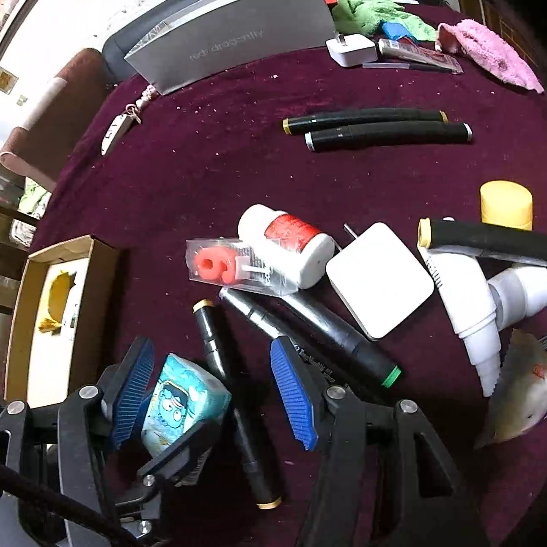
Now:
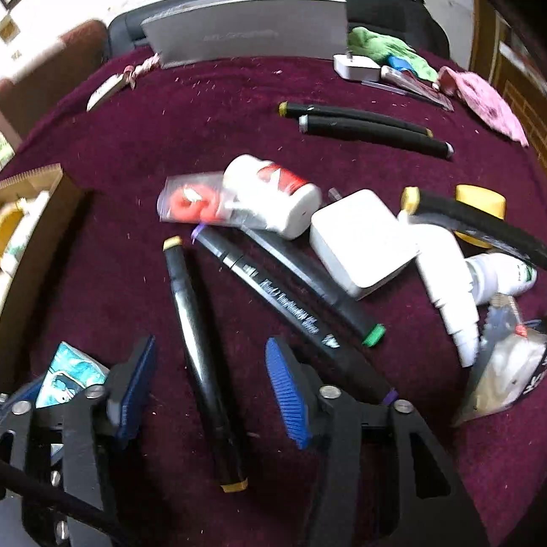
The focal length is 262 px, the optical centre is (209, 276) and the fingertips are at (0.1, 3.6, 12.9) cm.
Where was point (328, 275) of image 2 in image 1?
[346, 323]
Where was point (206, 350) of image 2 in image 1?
[237, 392]
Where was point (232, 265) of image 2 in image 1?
[259, 322]
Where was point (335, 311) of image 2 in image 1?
[354, 359]
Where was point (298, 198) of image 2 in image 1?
[307, 253]
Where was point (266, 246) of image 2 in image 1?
[285, 298]
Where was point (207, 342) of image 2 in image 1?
[238, 385]
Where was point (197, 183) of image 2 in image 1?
[215, 245]
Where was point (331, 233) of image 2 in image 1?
[345, 283]
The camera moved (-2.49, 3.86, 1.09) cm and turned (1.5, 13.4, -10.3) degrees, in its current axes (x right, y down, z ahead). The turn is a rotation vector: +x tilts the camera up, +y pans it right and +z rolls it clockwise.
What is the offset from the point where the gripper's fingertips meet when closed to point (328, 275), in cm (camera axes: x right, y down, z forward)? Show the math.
Same point in image 1: (346, 323)
Lens distortion: too large to triangulate
Estimated depth: about 12.3 cm
Right of the camera: about 6.0 cm
Down from the camera: about 0.0 cm
From the fingertips = (right, down, depth) - fingertips = (6.0, 0.0, 12.3) - (0.1, 3.6, 12.9) = (5.9, -3.6, -0.6) cm
Between the fingers? no
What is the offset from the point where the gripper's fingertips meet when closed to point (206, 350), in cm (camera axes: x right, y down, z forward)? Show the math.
Same point in image 1: (237, 392)
Lens distortion: too large to triangulate
Estimated depth: about 12.7 cm
Right of the camera = (x - centre x) * depth / focal length = (206 - 209) * 12.7 / 262 = -0.1 cm
Down from the camera = (y - centre y) * depth / focal length = (350 - 276) * 12.7 / 262 = 3.6 cm
From the fingertips = (right, down, depth) - fingertips = (-0.1, 3.6, 12.7) - (0.1, 3.6, 12.9) = (-0.2, 0.0, -0.2) cm
Between the fingers? yes
